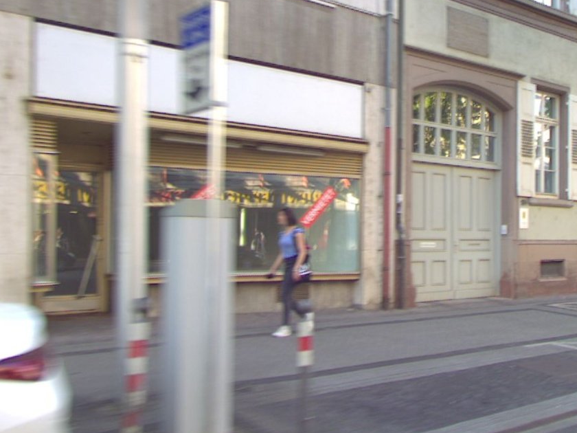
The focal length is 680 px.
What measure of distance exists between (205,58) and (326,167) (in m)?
6.50

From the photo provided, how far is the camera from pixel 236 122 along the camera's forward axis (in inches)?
400

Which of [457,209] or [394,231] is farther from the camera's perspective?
[457,209]

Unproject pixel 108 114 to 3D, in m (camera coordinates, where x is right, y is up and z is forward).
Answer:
(-2.29, 1.26, 9.07)

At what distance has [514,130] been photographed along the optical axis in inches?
551

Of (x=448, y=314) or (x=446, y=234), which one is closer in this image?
(x=448, y=314)

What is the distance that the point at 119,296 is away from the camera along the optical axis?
5905 millimetres

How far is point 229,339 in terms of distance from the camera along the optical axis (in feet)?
28.4

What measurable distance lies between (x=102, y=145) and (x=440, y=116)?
8.30m

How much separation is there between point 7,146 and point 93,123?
2503mm

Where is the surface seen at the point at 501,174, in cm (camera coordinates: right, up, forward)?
(453, 86, 1416)

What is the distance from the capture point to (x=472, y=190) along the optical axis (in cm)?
1375

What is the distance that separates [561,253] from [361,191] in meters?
5.94

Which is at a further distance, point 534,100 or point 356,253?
point 534,100

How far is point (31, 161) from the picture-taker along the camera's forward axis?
8647 mm

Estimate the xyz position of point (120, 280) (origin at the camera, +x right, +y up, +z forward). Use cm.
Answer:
(-139, -52, 589)

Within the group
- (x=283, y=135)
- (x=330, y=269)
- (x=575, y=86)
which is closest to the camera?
(x=283, y=135)

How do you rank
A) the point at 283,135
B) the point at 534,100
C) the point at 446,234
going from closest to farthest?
1. the point at 283,135
2. the point at 446,234
3. the point at 534,100

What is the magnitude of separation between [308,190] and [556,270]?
621 cm

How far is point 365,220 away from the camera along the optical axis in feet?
38.0

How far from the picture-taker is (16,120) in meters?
8.55

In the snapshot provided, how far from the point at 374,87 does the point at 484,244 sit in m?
4.34

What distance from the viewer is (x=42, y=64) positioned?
28.8ft
